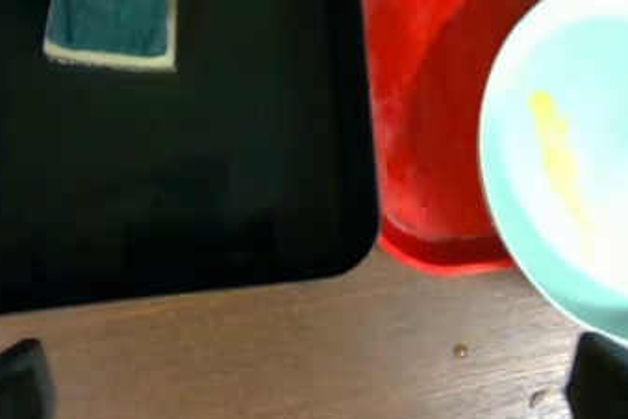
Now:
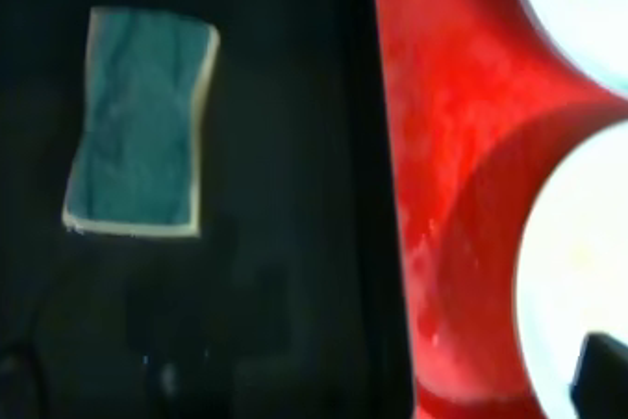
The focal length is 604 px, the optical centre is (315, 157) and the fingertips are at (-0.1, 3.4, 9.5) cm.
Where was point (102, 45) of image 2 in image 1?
out of view
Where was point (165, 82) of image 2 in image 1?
out of view
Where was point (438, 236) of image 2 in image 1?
[407, 84]
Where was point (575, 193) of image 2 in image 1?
[541, 44]
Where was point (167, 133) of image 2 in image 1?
out of view
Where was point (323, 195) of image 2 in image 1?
[296, 39]
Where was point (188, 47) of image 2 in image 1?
out of view
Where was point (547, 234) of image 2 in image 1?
[512, 81]
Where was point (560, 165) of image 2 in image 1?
[526, 17]
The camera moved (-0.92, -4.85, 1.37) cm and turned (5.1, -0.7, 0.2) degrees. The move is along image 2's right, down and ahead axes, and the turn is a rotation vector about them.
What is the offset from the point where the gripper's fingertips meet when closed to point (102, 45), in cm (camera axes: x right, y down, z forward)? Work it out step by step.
Match in image 1: out of view, so can't triangulate
Estimated depth ≈ 24.6 cm
Right of the camera = (x - centre x) * depth / focal length = (102 - 315) * 24.6 / 604 = -8.7 cm
Down from the camera = (y - centre y) * depth / focal length = (45 - 157) * 24.6 / 604 = -4.6 cm
From the fingertips = (right, down, depth) - fingertips = (-8.7, -4.6, 24.6) - (-0.1, 3.4, 9.5) = (-8.6, -8.0, 15.1) cm
Would the fingertips close on that exact spot? no
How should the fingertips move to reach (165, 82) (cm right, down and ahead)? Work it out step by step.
Match in image 1: out of view, so can't triangulate
Estimated depth ≈ 25.0 cm
Right of the camera = (x - centre x) * depth / focal length = (165 - 315) * 25.0 / 604 = -6.2 cm
Down from the camera = (y - centre y) * depth / focal length = (82 - 157) * 25.0 / 604 = -3.1 cm
From the fingertips = (right, down, depth) - fingertips = (-6.2, -3.1, 25.0) - (-0.1, 3.4, 9.5) = (-6.1, -6.5, 15.5) cm
Would the fingertips close on that exact spot? no
